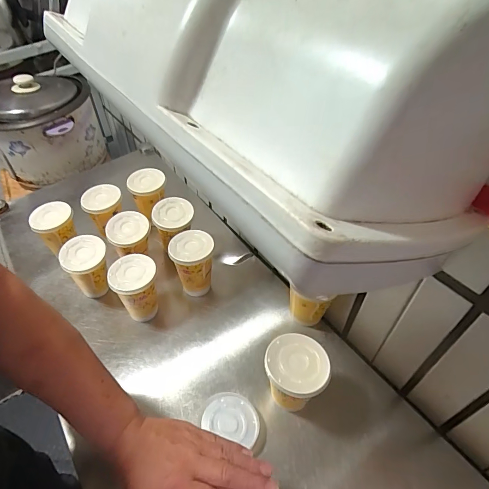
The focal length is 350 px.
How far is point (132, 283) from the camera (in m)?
0.570
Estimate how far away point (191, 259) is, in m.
0.606
